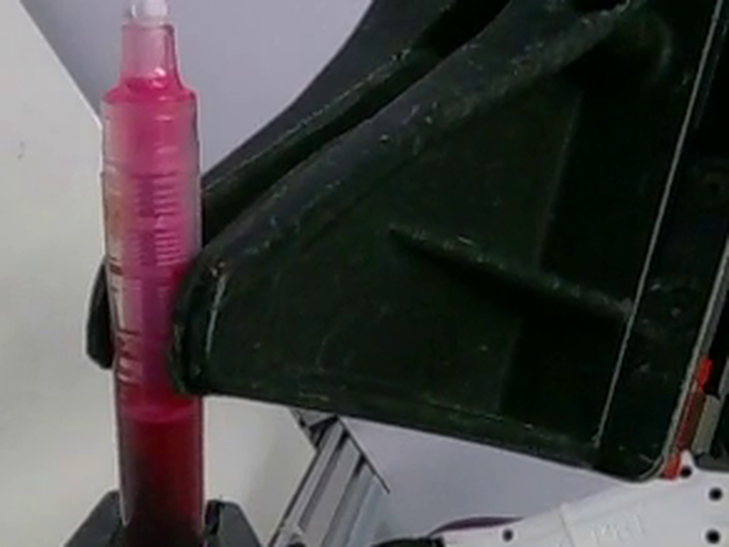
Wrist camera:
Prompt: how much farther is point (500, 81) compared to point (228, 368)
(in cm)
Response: 2.9

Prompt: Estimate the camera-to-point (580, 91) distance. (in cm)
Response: 15.4

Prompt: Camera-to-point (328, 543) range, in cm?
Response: 78.3

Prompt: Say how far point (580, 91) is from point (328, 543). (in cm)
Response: 67.8

